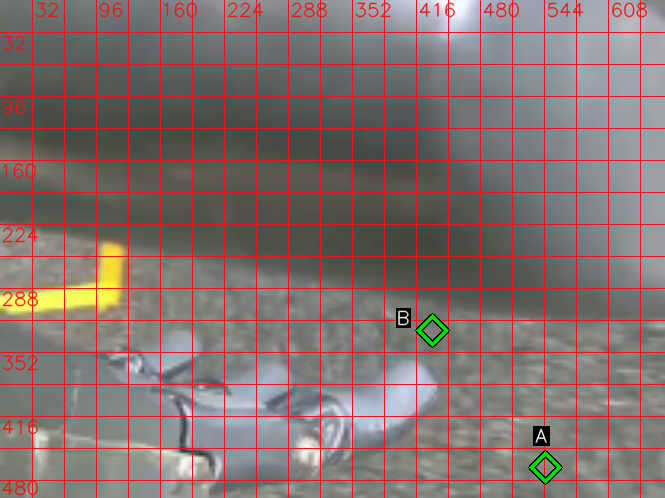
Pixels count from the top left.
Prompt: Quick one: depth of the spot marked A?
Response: 303 millimetres

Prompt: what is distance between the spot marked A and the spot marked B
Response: 82 millimetres

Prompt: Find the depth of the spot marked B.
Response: 334 millimetres

